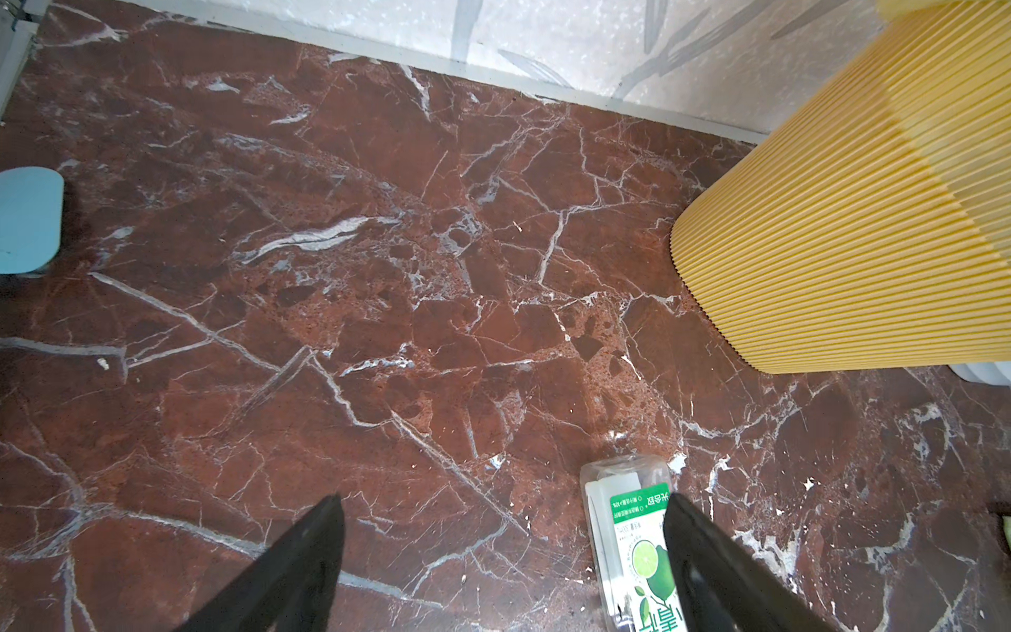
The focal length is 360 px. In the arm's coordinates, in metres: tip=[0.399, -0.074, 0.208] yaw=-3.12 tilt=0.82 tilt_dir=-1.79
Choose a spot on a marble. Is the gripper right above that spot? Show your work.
Marble: at (359, 293)
Spot straight below the gripper: (435, 469)
Error right in the picture ≈ -0.069 m
Error up in the picture ≈ 0.129 m
Picture right, in the arm's axes = (cos(yaw), sin(yaw)) = (cos(-3.12), sin(-3.12)) = (-1.000, -0.022)
Picture up, in the arm's axes = (-sin(yaw), cos(yaw)) = (0.022, -1.000)
Move = error right × picture right + error up × picture up = -0.069 × (-1.000, -0.022) + 0.129 × (0.022, -1.000) = (0.072, -0.127) m
Goal = tip + move = (0.399, -0.074) + (0.072, -0.127) = (0.471, -0.201) m
Distance to move = √(0.072² + (-0.127)²) = 0.146 m
Lined up (within 0.02 m)? 0.146 ≥ 0.02, so no
